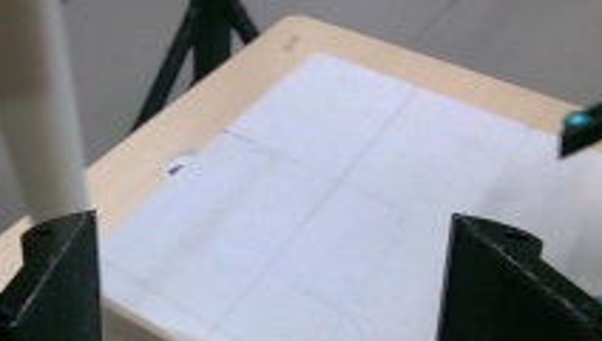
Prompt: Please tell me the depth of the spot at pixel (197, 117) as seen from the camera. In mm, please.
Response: approximately 645 mm

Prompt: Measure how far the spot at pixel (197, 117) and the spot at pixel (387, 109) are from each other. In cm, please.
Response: approximately 20.2 cm

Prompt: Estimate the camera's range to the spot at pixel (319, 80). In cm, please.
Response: approximately 71.2 cm

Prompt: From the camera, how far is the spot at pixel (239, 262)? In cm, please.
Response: approximately 49.7 cm

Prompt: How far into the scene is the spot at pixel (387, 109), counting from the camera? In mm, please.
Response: approximately 684 mm

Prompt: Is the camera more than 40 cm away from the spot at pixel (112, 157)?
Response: yep

